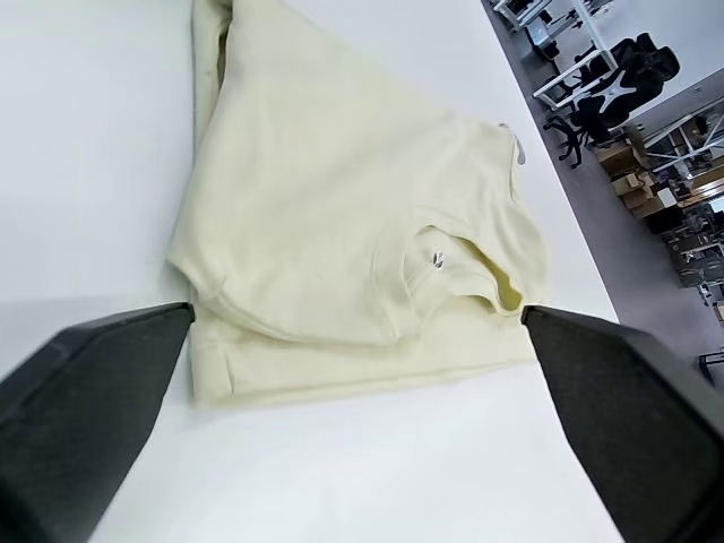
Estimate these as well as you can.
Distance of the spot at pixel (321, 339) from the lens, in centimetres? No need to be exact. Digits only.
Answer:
16
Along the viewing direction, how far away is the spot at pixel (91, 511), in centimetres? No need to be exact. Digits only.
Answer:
6
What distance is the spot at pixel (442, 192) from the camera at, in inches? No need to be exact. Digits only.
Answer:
11
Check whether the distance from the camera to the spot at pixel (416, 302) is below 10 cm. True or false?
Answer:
False
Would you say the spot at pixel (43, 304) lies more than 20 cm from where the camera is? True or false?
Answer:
False
